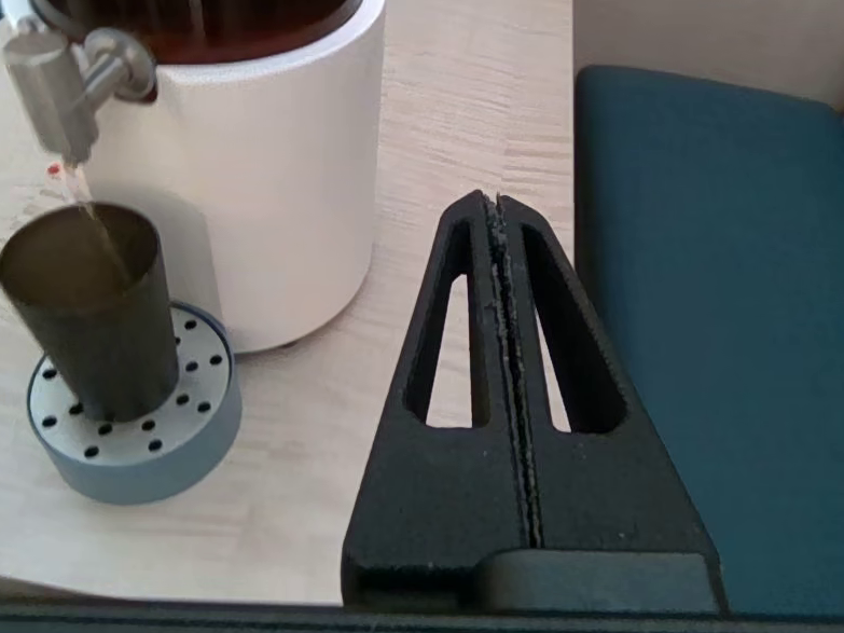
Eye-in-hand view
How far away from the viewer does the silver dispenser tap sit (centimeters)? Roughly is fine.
29
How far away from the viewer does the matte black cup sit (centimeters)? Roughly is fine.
37
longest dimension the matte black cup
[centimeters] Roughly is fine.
13
